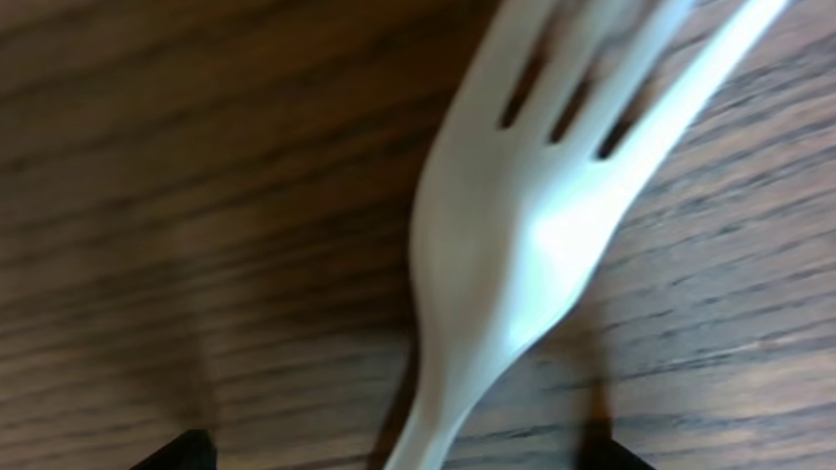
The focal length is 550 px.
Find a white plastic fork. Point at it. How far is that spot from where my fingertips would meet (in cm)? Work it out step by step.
Where the fingertips would meet: pixel (396, 456), depth ≈ 9.5 cm
White plastic fork: pixel (524, 201), depth ≈ 7.0 cm
Forward = object depth - fingertip depth = 7.0 - 9.5 = -2.5 cm
Right of the fingertips ≈ 1.6 cm
Down from the fingertips ≈ -4.1 cm
Distance = √(forward² + right² + down²) = √((-2.5)² + 1.6² + (-4.1)²) = 5.1 cm
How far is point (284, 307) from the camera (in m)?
0.09
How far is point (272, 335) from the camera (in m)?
0.09
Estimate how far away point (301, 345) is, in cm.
9.0
